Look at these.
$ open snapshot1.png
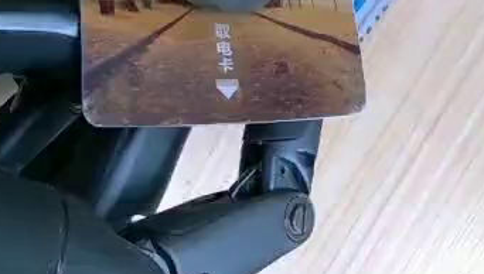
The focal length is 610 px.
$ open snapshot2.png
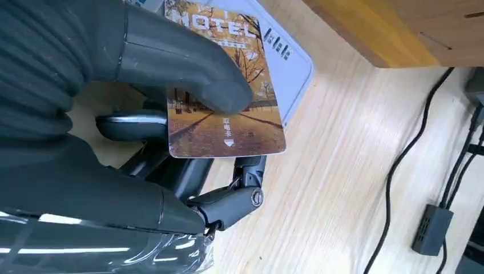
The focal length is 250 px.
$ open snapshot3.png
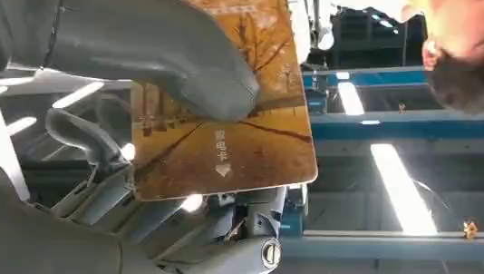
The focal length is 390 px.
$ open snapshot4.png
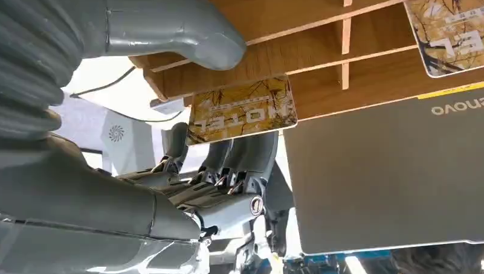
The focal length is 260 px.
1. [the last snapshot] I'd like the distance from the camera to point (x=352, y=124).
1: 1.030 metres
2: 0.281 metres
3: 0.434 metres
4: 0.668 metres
2
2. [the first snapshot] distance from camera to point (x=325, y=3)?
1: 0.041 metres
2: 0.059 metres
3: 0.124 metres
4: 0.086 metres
3
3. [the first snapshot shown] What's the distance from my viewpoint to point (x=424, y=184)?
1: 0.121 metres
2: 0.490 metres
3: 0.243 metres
3
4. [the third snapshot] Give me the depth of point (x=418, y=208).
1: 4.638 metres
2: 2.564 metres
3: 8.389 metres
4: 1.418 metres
2
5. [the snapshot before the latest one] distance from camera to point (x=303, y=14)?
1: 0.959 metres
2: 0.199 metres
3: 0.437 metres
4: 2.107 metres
4
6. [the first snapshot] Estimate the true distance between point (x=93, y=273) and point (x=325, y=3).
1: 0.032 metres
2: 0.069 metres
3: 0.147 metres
2
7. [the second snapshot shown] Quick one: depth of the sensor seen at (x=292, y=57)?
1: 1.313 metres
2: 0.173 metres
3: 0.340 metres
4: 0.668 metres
2
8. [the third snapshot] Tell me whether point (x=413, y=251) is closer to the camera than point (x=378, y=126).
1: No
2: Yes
2
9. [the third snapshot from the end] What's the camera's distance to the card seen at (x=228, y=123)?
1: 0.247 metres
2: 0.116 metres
2
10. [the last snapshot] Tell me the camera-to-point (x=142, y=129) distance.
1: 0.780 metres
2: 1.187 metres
2
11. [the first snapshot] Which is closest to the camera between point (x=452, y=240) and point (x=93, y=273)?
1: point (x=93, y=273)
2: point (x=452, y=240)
1
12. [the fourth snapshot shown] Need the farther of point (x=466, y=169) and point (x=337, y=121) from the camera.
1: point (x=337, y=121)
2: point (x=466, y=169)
1
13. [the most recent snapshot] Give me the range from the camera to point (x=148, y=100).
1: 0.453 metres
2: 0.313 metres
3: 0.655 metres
1
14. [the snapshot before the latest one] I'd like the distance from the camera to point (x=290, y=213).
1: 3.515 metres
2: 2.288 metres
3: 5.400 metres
2
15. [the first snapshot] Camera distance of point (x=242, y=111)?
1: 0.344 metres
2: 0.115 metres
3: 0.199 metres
2
